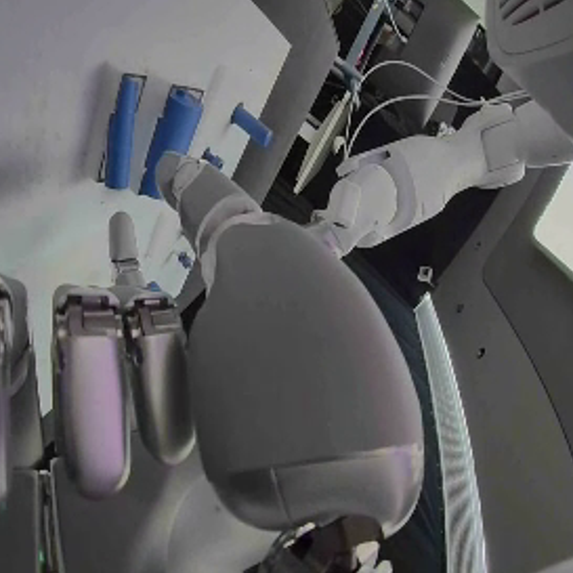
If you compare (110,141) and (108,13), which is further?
(110,141)

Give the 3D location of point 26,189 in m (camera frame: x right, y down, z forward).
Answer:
(-0.126, -0.038, 0.094)

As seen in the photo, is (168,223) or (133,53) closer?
(133,53)

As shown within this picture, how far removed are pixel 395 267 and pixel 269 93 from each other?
2.896 meters

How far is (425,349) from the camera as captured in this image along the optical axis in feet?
9.029

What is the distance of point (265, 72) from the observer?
0.289m

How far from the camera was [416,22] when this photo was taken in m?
1.130

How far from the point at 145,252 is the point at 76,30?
8.18 inches

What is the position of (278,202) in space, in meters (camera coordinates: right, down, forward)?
(-0.052, -0.504, 2.116)

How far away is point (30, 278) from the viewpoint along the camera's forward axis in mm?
121

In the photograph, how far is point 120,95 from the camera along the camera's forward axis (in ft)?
0.360

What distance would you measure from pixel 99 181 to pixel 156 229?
0.125m

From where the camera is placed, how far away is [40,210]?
11.0 cm

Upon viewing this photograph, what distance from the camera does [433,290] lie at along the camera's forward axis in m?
2.977

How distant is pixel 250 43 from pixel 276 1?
0.167ft

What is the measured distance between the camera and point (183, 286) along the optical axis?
0.521 m

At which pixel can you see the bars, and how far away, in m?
(122, 135), 0.118 m
